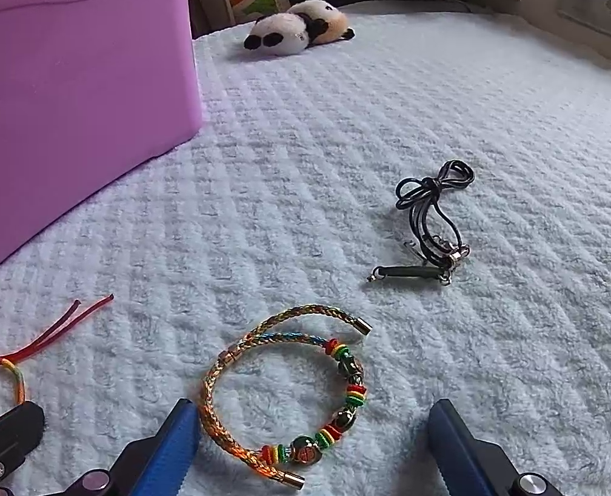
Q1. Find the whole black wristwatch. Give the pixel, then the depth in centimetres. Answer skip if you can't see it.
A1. skip

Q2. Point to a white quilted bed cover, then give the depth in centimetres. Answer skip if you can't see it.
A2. <522, 105>, 27.1 centimeters

